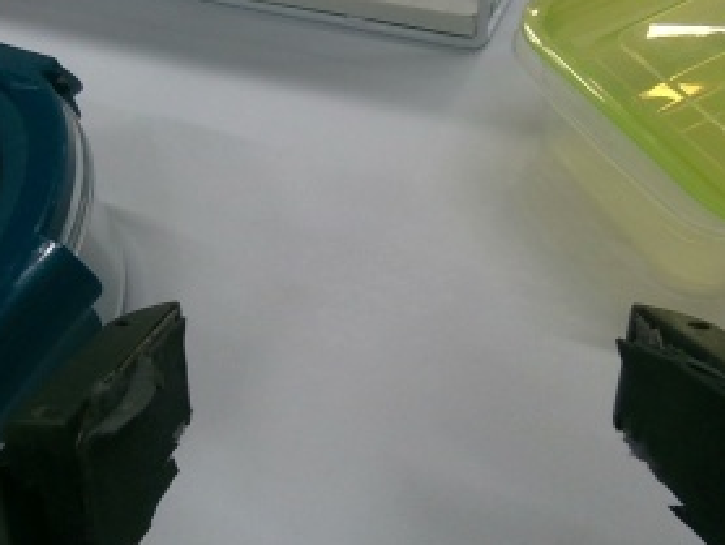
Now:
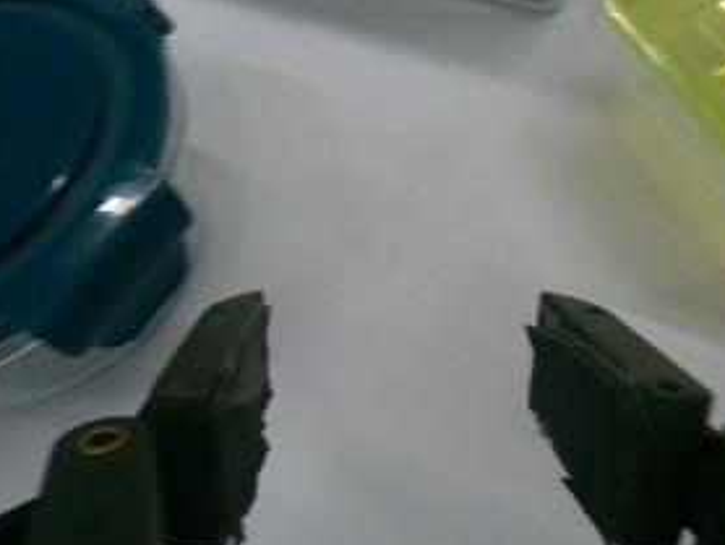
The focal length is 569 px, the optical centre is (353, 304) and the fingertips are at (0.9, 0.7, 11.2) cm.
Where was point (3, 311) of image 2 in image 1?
out of view
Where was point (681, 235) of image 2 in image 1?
[633, 260]
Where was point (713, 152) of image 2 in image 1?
[653, 173]
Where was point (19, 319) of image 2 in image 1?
out of view
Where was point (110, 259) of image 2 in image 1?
[3, 338]
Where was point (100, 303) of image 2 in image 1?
out of view
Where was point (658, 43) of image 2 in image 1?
[585, 68]
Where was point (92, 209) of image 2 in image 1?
out of view
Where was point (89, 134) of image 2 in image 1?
out of view
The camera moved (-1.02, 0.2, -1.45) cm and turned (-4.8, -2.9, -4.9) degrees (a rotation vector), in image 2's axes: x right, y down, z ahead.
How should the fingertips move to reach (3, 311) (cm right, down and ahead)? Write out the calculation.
In image 1: out of view, so can't triangulate
Estimated depth ~ 14.2 cm
Right of the camera = (x - centre x) * depth / focal length = (3 - 353) * 14.2 / 569 = -8.7 cm
Down from the camera = (y - centre y) * depth / focal length = (311 - 304) * 14.2 / 569 = 0.2 cm
Offset = (right, down, depth) - fingertips = (-8.7, 0.2, 14.2) - (0.9, 0.7, 11.2) = (-9.6, -0.5, 3.0) cm
Between the fingers? no
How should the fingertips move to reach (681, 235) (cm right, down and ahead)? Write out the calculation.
In image 1: (633, 260)
Lens distortion: small
Without the rotation = (633, 260) rotated by (4.8, 2.9, 4.9) degrees = (677, 236)
Shift in x = 677 - 681 = -4 px, too small to triangulate
Estimated depth ~ 19.3 cm
Right of the camera = (x - centre x) * depth / focal length = (681 - 353) * 19.3 / 569 = 11.1 cm
Down from the camera = (y - centre y) * depth / focal length = (235 - 304) * 19.3 / 569 = -2.3 cm
Offset = (right, down, depth) - fingertips = (11.1, -2.3, 19.3) - (0.9, 0.7, 11.2) = (10.2, -3.0, 8.1) cm
Between the fingers? no
